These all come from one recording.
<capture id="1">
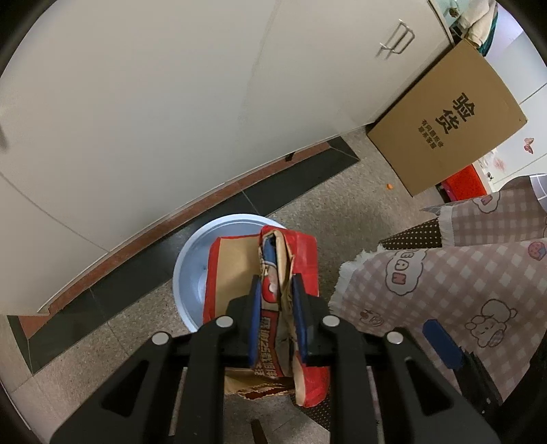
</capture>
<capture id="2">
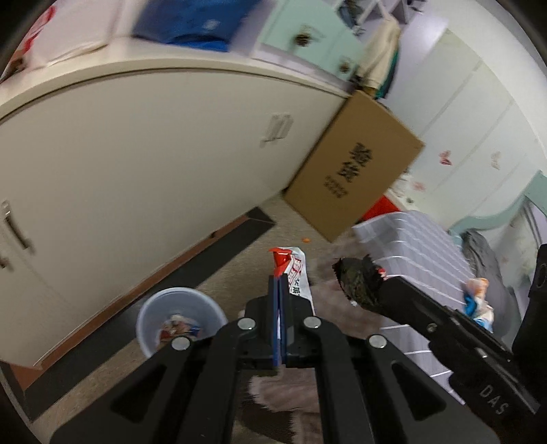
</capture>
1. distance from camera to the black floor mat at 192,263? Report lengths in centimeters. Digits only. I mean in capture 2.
85.8
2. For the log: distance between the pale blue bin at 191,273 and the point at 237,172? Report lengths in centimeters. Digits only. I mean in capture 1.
32.4
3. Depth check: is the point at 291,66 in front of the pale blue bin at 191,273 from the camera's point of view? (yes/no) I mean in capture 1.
Yes
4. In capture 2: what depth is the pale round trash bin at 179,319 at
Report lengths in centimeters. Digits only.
65.0
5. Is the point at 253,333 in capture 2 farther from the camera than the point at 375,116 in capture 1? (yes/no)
No
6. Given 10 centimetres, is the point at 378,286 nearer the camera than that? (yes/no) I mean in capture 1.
No
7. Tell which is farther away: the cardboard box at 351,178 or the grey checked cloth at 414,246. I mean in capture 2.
cardboard box
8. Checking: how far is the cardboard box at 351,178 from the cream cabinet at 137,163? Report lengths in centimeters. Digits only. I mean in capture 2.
101.5
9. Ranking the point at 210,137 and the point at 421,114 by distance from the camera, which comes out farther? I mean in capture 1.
point at 421,114
